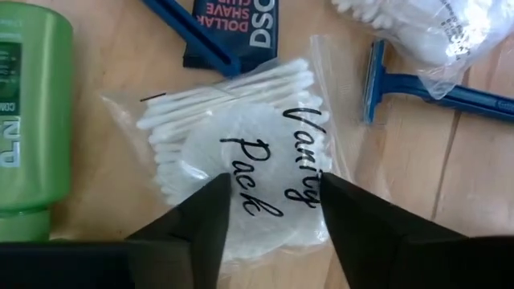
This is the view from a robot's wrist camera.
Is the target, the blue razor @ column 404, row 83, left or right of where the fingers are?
right
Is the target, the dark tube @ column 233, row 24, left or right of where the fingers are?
left
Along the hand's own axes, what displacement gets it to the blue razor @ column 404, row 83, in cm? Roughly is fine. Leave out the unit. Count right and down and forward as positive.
6, -4, 2
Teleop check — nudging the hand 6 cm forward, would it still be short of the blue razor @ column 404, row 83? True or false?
False
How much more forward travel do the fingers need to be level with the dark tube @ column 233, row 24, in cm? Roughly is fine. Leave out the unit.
4
